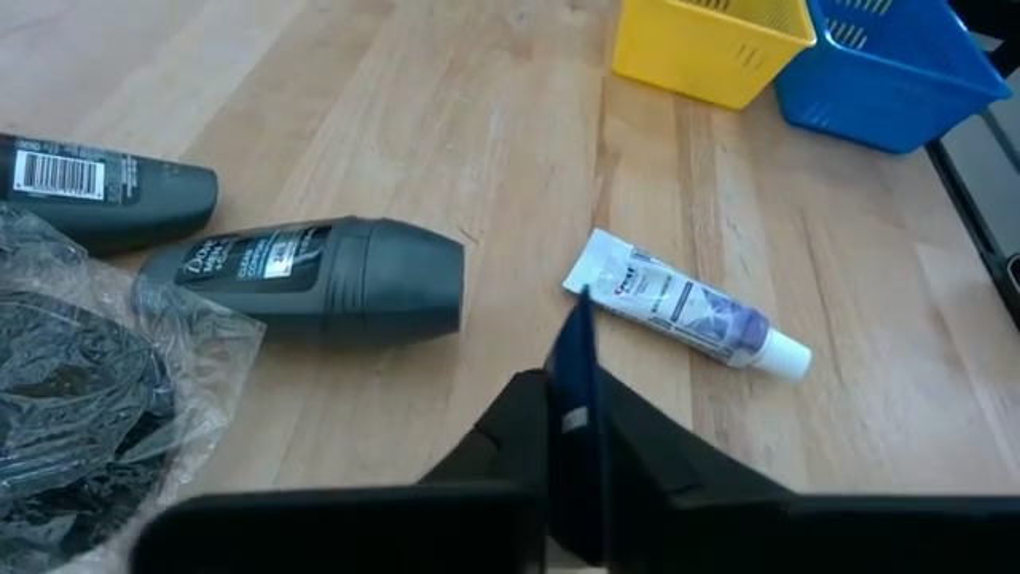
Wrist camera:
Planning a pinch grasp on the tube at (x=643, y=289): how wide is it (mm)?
About 25 mm
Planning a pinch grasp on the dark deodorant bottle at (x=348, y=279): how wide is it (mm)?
About 38 mm
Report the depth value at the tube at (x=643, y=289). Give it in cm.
About 21.3 cm
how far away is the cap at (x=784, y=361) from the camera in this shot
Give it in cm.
About 20.3 cm
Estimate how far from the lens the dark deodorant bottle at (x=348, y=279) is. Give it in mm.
About 157 mm
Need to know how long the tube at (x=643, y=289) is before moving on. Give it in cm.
About 10.0 cm
